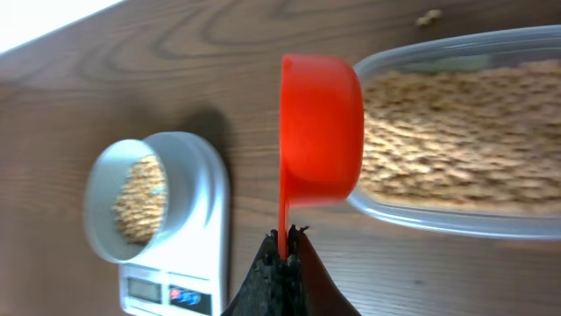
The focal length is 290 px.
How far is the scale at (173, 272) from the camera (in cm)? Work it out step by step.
Physical size ~ 15.0 cm
Edge pixels: (86, 223), (228, 223)
Apparent size = 228 - 86 = 142 px
Distance from the camera = focal length * physical size / apparent size = 290 * 15.0 / 142 = 30.6 cm
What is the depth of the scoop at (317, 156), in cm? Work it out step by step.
Physical size ~ 2.8 cm
Edge pixels: (280, 156), (361, 157)
Apparent size = sqrt((361 - 280)**2 + (157 - 156)**2) = 81 px
Distance from the camera = focal length * physical size / apparent size = 290 * 2.8 / 81 = 10.0 cm
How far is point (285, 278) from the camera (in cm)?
7.2
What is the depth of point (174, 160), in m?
0.29
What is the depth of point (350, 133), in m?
0.09
